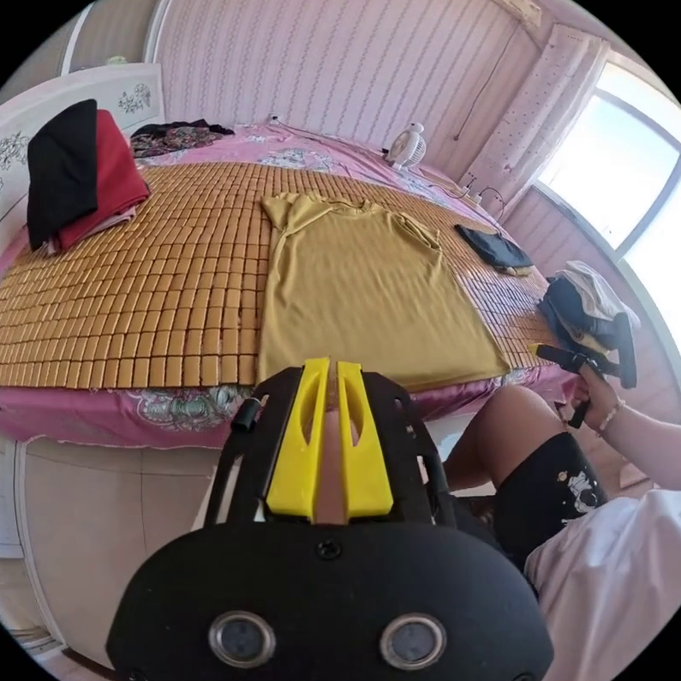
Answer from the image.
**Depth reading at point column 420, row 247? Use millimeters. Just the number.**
693

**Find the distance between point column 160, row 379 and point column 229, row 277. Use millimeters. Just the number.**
216

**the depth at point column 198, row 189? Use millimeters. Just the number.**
578

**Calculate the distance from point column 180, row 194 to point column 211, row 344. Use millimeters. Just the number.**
568

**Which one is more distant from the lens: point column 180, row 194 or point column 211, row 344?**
point column 180, row 194

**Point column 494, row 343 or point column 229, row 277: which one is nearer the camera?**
point column 229, row 277

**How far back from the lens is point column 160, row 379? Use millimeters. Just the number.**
276

